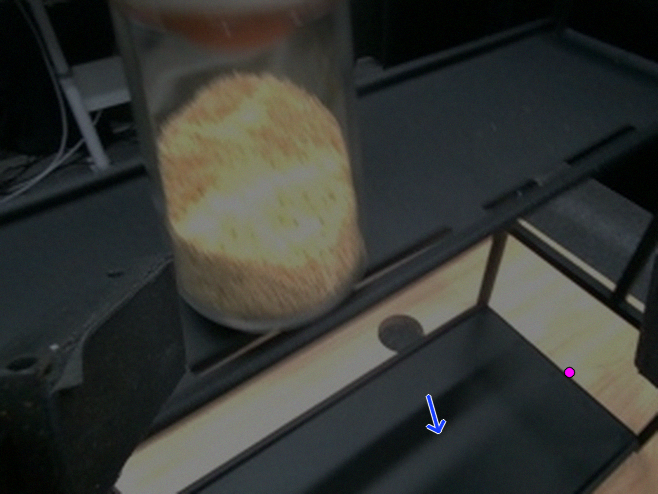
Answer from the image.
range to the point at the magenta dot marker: 0.459 metres
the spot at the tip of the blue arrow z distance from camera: 0.422 metres
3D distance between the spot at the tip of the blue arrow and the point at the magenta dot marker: 0.142 metres
